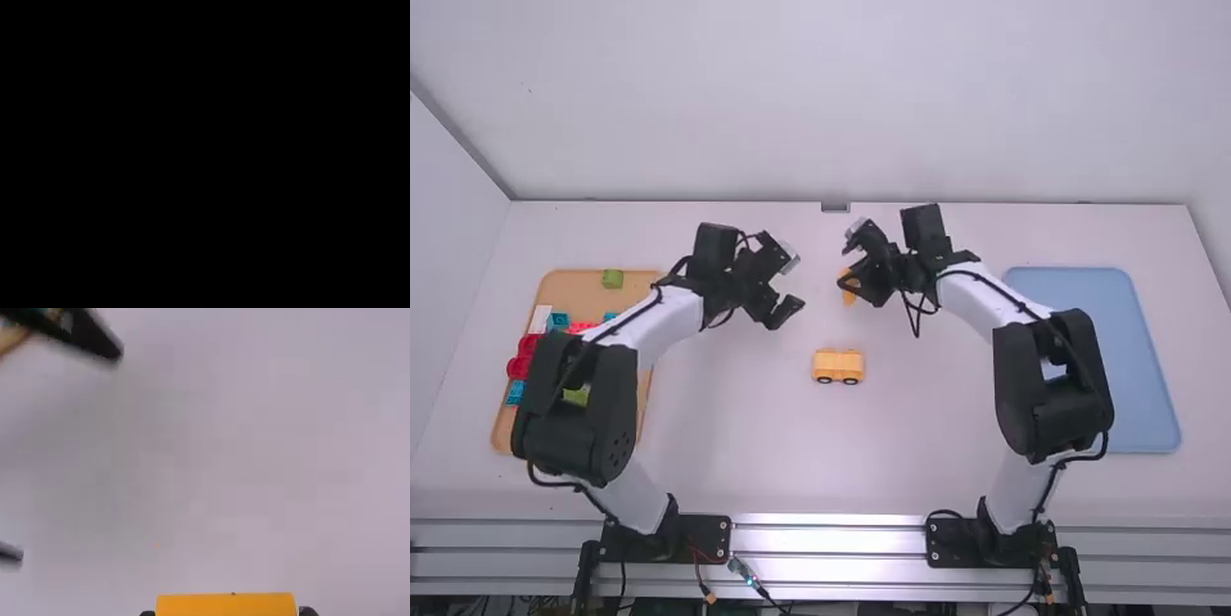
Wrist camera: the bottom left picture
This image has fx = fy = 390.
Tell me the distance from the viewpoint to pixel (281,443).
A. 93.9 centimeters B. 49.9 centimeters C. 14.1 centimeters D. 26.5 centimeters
D. 26.5 centimeters
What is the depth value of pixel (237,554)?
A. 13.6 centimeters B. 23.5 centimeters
B. 23.5 centimeters
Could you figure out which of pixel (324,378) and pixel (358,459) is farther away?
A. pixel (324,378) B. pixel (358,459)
A. pixel (324,378)
